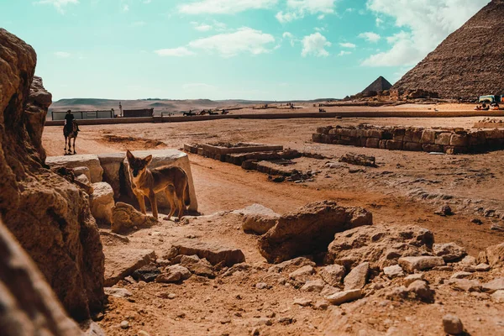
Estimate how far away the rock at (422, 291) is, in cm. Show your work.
Opposite edges: (411, 282), (433, 300)
Physical size ≈ 22.7 cm
Size in the image = √((433 - 411)² + (300 - 282)²) = 28 px
Focal length ≈ 440 px
Distance = focal length × physical size / size in the image = 440 × 22.7 / 28 = 356.7 cm
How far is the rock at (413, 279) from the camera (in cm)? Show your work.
Opposite edges: (403, 283), (423, 275)
Physical size ≈ 19.2 cm
Size in the image = √((423 - 403)² + (283 - 275)²) = 22 px
Distance = focal length × physical size / size in the image = 440 × 19.2 / 22 = 384.0 cm
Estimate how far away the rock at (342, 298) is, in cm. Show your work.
Opposite edges: (327, 301), (362, 290)
Physical size ≈ 32.8 cm
Size in the image = √((362 - 327)² + (301 - 290)²) = 37 px
Distance = focal length × physical size / size in the image = 440 × 32.8 / 37 = 390.1 cm
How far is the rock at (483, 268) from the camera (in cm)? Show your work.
Opposite edges: (474, 268), (490, 267)
Physical size ≈ 15.6 cm
Size in the image = √((490 - 474)² + (268 - 267)²) = 16 px
Distance = focal length × physical size / size in the image = 440 × 15.6 / 16 = 429.0 cm
